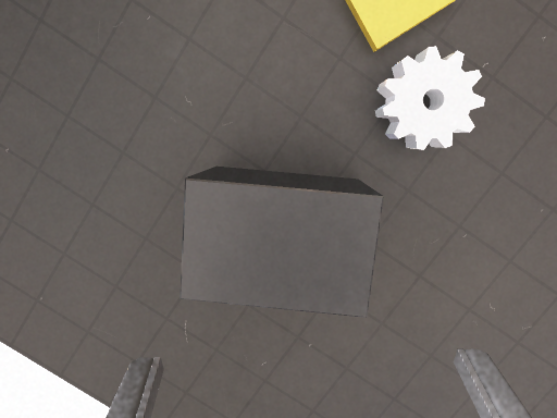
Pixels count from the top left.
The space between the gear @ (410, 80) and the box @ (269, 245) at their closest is 3.0 centimeters.
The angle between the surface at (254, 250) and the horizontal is 0°.
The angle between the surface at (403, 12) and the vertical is 90°.
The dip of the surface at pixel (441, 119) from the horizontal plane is 0°.
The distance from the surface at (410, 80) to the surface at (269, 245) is 11.8 centimeters.
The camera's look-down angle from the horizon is 79°.
